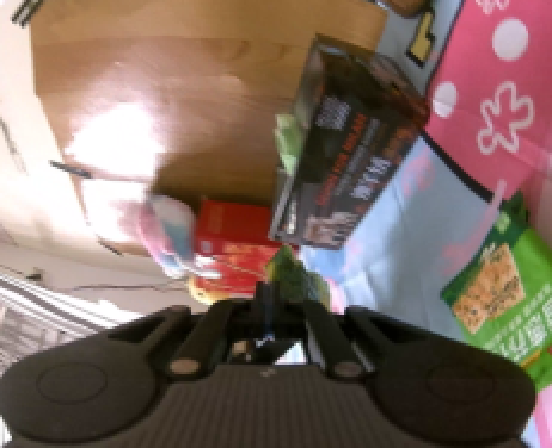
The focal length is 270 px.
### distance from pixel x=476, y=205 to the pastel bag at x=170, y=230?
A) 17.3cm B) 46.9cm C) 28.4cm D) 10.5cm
B)

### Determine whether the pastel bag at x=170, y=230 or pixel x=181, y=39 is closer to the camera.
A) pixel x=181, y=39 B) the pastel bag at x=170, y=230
A)

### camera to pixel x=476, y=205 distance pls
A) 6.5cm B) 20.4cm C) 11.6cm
C)

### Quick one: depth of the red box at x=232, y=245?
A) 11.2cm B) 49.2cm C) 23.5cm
B)

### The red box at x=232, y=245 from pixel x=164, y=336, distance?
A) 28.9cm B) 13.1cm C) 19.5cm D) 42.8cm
D)

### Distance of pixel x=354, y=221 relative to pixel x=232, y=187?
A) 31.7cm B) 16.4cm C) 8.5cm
A)

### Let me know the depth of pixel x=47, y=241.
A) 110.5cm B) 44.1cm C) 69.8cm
C)

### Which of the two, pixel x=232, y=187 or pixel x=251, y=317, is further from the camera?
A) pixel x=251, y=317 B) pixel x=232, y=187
B)

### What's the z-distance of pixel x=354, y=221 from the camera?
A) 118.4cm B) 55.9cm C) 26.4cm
C)

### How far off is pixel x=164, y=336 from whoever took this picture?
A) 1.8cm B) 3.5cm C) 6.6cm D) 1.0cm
C)

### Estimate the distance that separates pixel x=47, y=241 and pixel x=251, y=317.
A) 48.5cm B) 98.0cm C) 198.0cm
B)

